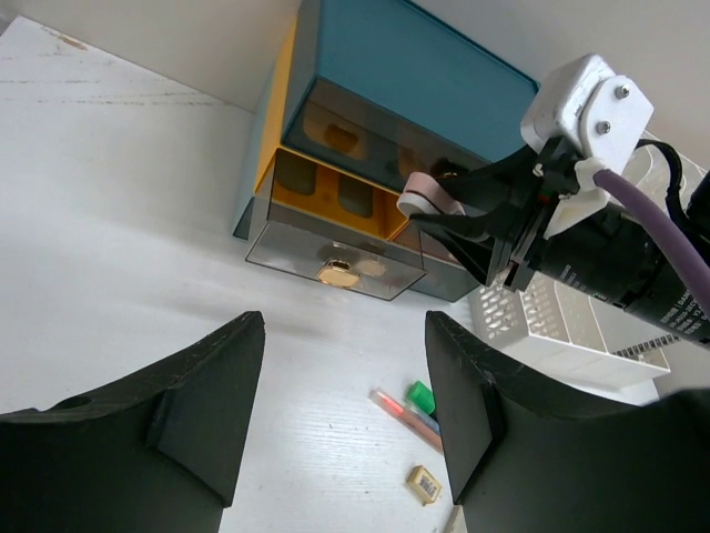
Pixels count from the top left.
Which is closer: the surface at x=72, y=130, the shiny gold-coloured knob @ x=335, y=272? Should be the shiny gold-coloured knob @ x=335, y=272.
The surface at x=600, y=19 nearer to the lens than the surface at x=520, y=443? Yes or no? no
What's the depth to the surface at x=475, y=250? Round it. It's 30 cm away.
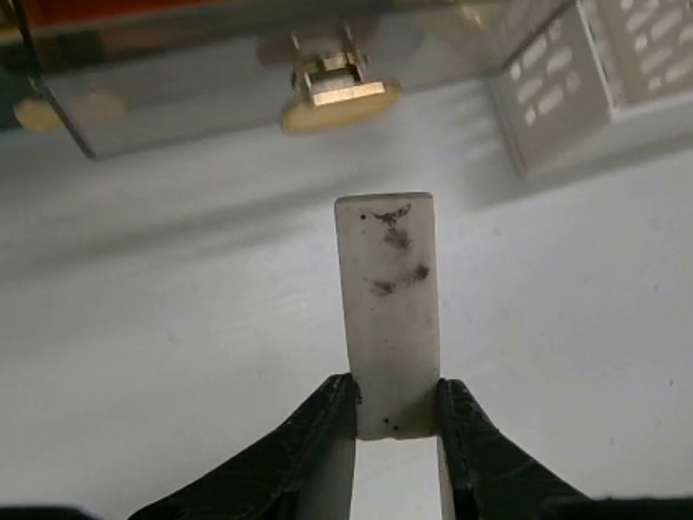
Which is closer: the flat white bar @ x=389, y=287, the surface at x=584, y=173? Should be the flat white bar @ x=389, y=287.
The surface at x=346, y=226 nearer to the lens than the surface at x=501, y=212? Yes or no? yes
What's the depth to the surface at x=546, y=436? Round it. It's 33 cm away.
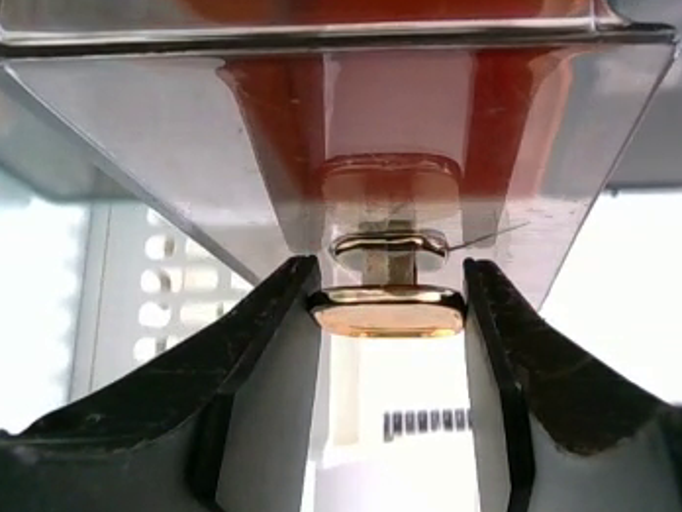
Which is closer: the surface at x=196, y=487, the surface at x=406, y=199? Should be the surface at x=196, y=487.
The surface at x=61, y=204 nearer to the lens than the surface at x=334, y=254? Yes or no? no
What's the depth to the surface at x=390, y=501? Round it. It's 73 cm away.
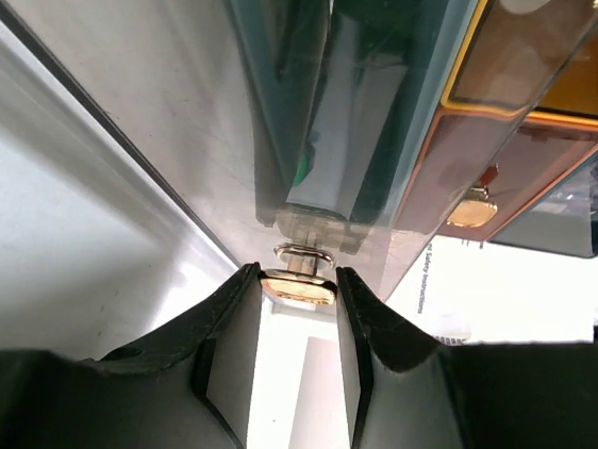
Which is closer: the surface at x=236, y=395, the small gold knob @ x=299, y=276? Should be the surface at x=236, y=395.
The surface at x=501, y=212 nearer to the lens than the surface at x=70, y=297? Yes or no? no
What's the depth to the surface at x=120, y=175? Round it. It's 10 cm away.
